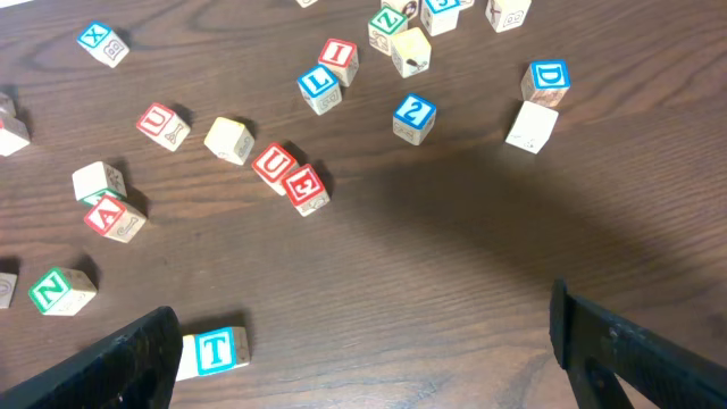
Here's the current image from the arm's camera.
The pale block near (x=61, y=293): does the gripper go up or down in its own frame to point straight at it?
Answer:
down
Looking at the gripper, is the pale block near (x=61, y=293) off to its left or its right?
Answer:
left
